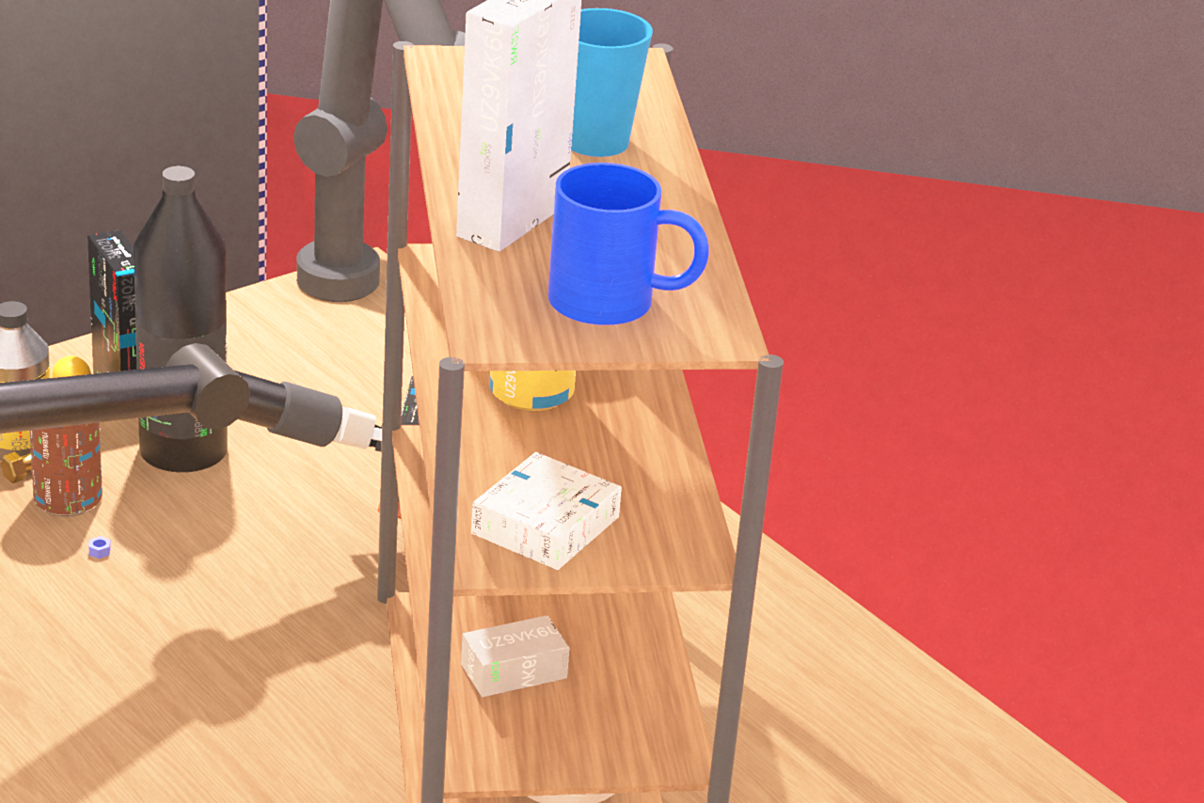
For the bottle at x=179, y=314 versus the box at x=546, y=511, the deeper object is the bottle.
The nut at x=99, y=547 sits 249 centimetres from the camera.
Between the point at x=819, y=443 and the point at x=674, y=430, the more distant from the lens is the point at x=819, y=443.
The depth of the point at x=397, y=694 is 234 centimetres.
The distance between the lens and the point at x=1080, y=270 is 484 centimetres.
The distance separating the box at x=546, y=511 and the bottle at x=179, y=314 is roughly 75 centimetres.
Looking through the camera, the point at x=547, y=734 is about 201 centimetres away.
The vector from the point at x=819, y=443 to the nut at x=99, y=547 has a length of 198 centimetres.
